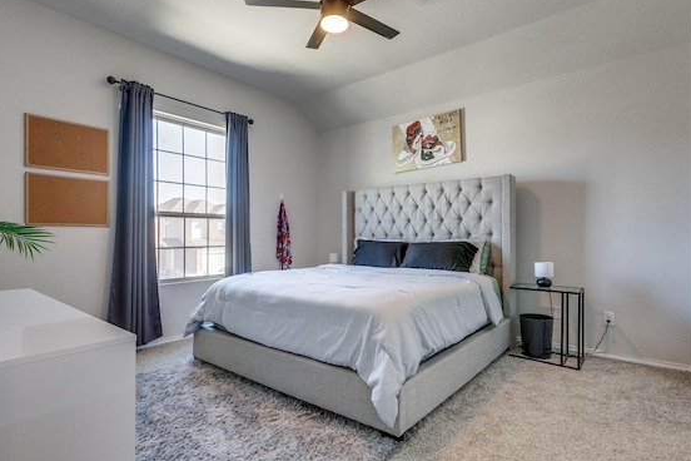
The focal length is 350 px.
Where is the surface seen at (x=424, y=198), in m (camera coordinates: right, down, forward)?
(0.92, -0.37, 4.03)

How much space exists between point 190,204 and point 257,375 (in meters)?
2.28

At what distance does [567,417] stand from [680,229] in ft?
6.26

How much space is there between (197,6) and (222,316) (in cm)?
253

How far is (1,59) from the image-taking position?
109 inches

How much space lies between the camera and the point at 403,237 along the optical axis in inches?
165

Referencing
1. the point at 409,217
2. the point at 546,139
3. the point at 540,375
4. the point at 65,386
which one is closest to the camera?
the point at 65,386

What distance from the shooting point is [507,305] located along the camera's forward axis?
3.30m

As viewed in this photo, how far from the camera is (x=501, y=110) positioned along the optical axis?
12.1 ft

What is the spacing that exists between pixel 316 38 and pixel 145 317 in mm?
2927

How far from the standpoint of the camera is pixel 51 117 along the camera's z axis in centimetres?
299

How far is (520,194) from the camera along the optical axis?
11.7ft

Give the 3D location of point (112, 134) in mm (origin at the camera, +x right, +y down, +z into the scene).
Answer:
(-2168, -892, 3324)

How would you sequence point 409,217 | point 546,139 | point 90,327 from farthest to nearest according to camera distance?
point 409,217, point 546,139, point 90,327

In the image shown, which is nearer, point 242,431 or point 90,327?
point 90,327

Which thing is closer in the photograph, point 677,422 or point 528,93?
point 677,422

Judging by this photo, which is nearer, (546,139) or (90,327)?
(90,327)

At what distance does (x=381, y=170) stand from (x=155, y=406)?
11.5 ft

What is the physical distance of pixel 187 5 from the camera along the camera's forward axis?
114 inches

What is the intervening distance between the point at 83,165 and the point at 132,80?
3.18 ft

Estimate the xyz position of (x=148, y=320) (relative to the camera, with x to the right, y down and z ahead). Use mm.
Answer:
(-1877, 854, 3403)

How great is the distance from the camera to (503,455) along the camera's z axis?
172 centimetres

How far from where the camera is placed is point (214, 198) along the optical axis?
422 cm
